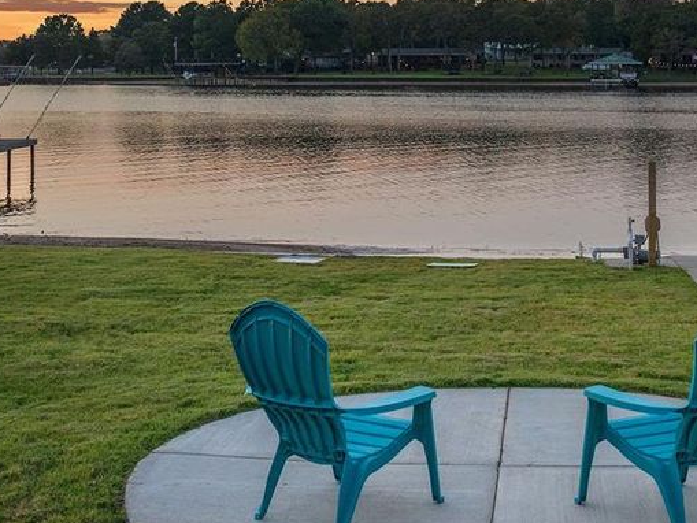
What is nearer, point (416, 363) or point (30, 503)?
point (30, 503)

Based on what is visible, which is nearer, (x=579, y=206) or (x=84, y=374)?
(x=84, y=374)

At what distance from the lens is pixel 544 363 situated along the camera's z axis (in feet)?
30.2

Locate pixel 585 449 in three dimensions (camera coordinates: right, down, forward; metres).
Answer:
(1.17, 0.93, 5.95)

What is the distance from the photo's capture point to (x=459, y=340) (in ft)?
34.2

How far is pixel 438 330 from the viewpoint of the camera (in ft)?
35.9

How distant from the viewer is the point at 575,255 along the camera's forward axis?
19.8 metres

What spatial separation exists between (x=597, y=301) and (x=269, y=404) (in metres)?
7.63

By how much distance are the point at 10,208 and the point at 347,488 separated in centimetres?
2946

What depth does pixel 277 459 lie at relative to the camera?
5.82 meters

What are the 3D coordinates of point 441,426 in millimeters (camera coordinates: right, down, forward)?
(570, 1008, 7388)

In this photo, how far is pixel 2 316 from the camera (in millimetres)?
11563

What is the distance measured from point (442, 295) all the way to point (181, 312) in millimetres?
2921

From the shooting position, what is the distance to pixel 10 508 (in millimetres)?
5968

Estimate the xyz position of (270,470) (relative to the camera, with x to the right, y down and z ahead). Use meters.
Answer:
(-0.39, 1.04, 6.04)

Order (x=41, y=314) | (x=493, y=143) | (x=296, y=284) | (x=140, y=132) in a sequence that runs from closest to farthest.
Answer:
(x=41, y=314), (x=296, y=284), (x=493, y=143), (x=140, y=132)

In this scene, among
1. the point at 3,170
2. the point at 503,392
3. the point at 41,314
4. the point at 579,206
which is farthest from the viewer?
the point at 3,170

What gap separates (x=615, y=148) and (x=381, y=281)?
39.4 m

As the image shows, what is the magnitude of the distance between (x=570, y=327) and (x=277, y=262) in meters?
6.09

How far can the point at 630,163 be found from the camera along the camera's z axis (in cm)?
4454

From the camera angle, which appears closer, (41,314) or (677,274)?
(41,314)

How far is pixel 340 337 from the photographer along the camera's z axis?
34.8ft

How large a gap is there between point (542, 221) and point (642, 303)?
16.7 metres
